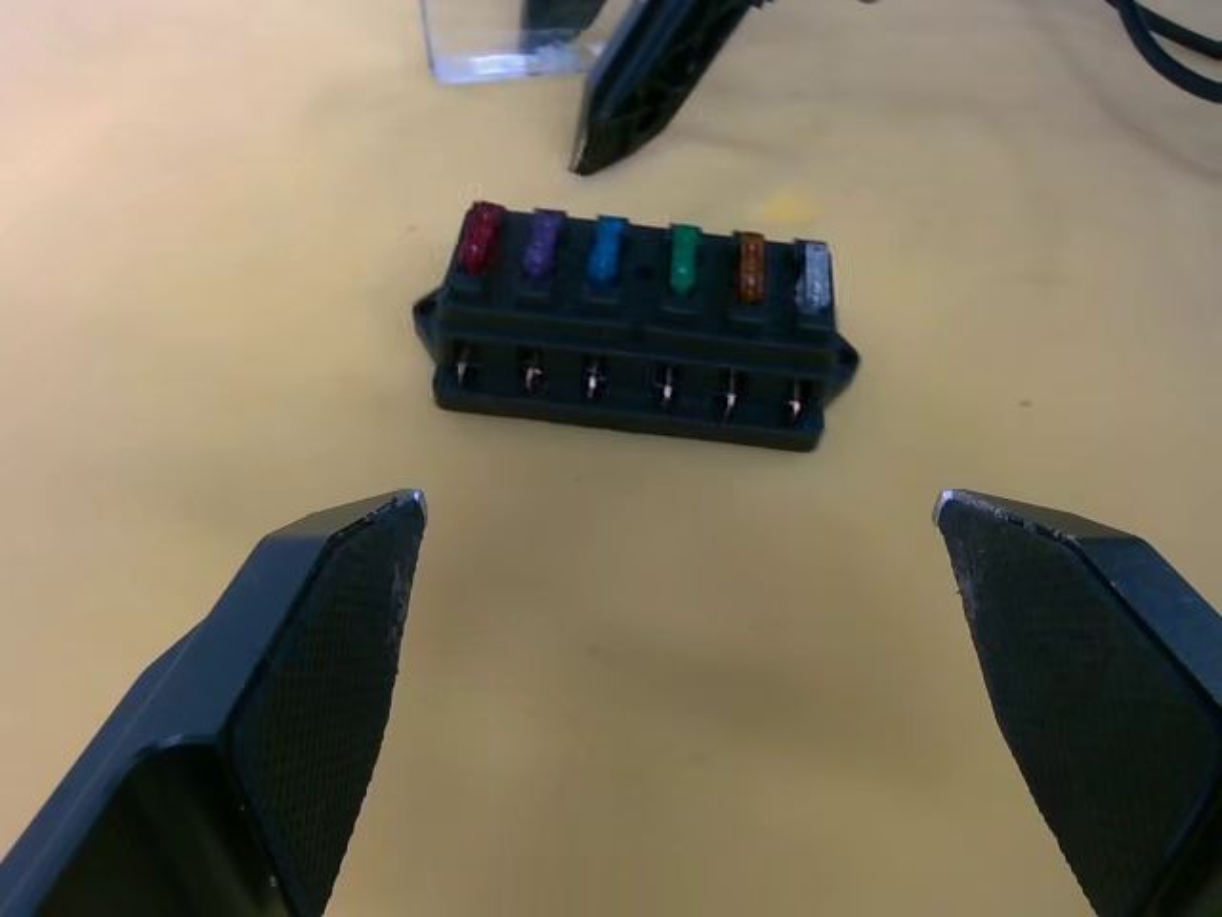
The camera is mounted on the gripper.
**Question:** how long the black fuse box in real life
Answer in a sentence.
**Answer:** It measures roughly 11.8 cm.

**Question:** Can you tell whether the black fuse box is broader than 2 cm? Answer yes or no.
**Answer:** yes

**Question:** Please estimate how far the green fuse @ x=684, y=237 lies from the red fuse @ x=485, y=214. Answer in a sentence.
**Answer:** I'd say 5.1 cm.

